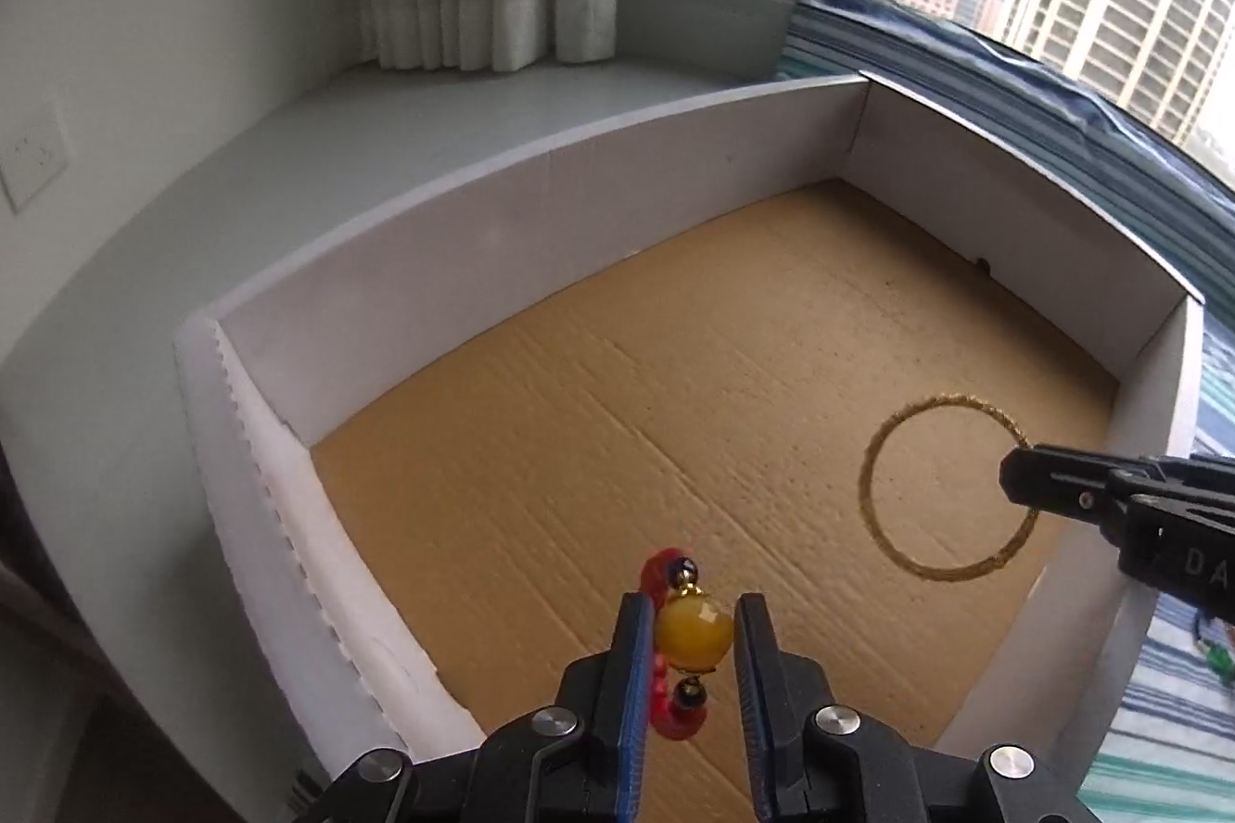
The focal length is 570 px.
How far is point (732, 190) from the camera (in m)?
0.358
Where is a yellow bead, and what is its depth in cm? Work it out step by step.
Pixel: (694, 631)
Endpoints: (661, 610), (723, 656)
Apparent size = sqrt((723 - 661)**2 + (656 - 610)**2) = 77 px
Actual size ~ 1.7 cm
Distance = focal length * actual size / apparent size = 570 * 1.7 / 77 = 12.6 cm
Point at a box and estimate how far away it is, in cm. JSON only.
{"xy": [309, 343], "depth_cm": 20.6}
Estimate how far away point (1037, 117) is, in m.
0.447
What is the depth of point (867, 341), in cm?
32.0
